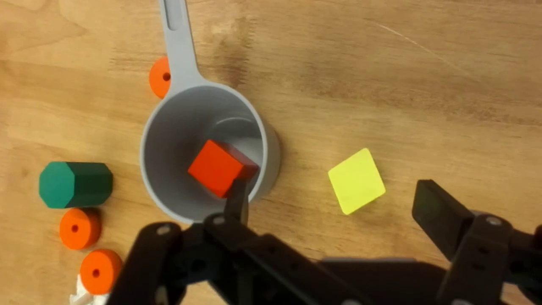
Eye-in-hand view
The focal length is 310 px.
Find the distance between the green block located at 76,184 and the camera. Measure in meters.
It's roughly 0.240 meters from the lens.
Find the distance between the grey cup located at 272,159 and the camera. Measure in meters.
It's roughly 0.194 meters from the lens.
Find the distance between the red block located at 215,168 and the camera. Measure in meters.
It's roughly 0.210 meters from the lens.
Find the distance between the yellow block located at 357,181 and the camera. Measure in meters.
It's roughly 0.187 meters from the lens.
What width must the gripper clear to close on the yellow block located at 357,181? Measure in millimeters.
29 millimeters or so.
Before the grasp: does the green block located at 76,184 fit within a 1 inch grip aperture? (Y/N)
N
